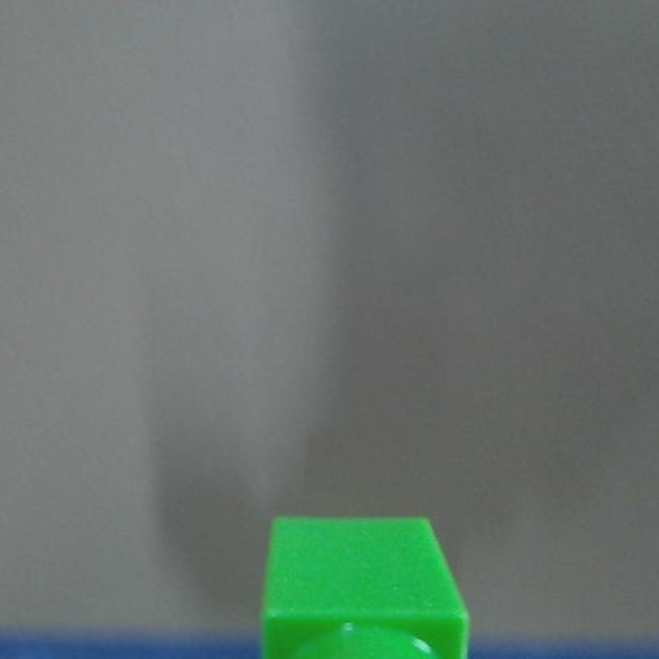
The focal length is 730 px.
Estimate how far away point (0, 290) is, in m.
0.202
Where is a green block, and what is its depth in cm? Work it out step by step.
Position in the image: (363, 650)
Edges: (262, 639), (468, 639)
Apparent span = 468 − 262 = 206 px
True span ≈ 3.7 cm
Distance = focal length × true span / apparent span = 730 × 3.7 / 206 = 13.1 cm
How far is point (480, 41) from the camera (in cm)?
18.5
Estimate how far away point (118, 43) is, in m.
0.195
